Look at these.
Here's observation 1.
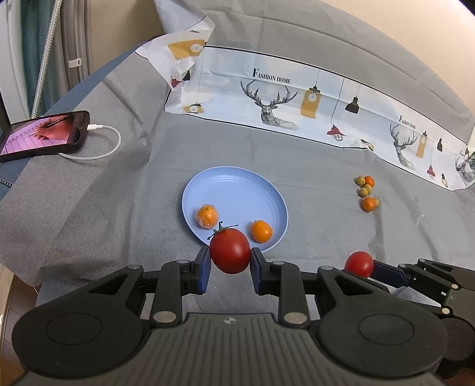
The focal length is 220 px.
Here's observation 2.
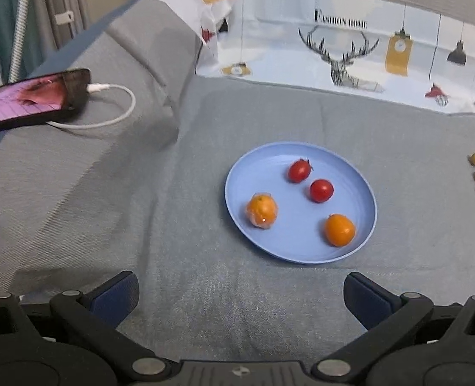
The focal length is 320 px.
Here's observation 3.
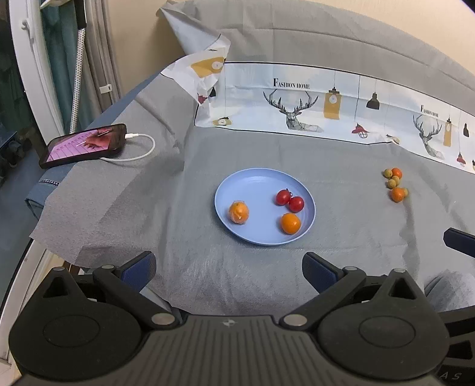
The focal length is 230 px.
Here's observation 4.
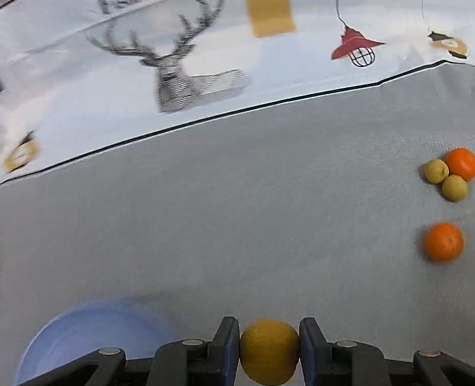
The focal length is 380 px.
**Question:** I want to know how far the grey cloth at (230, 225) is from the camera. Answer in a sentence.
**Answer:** The grey cloth at (230, 225) sits about 36.7 centimeters away.

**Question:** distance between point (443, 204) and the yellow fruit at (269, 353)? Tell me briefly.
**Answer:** roughly 29.6 centimeters

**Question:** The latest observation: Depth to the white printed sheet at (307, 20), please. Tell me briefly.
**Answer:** About 48.9 centimeters from the camera.

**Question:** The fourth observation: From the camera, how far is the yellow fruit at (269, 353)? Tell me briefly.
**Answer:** Estimated at 12.3 centimeters.

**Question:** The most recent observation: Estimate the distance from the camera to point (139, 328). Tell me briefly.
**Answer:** Roughly 30.6 centimeters from the viewpoint.

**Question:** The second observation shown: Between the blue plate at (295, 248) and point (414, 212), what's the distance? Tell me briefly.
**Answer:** Best guess: 19.5 centimeters.

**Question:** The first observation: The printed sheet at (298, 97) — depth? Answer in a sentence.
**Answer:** It's 68.0 centimeters away.

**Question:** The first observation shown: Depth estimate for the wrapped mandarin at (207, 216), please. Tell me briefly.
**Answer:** Close to 35.1 centimeters.

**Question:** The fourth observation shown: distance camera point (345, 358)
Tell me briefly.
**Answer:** 9.5 centimeters from the camera.

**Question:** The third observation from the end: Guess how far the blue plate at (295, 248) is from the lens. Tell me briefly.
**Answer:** 35.7 centimeters or so.

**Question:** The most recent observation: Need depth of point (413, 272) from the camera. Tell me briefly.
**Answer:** 31.1 centimeters, roughly.

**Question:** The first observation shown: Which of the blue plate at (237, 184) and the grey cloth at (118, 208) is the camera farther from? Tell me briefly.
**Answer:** Farther: the blue plate

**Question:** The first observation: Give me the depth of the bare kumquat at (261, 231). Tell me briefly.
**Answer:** Roughly 36.8 centimeters.

